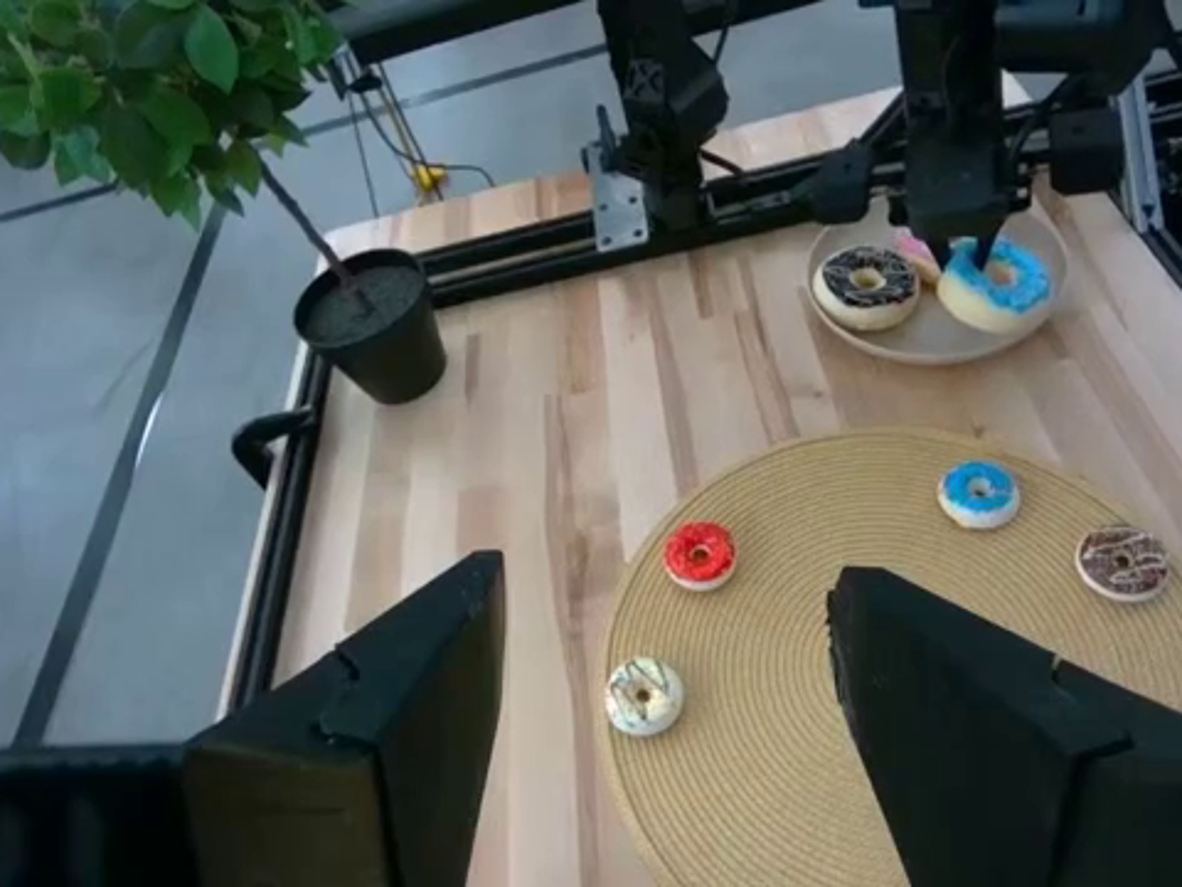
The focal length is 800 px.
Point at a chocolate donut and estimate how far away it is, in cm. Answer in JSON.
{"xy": [1124, 562], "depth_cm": 47.7}
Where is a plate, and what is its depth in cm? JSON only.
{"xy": [932, 341], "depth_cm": 61.8}
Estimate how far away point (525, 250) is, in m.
0.818
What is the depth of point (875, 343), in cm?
62.9
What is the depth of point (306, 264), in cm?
248.5
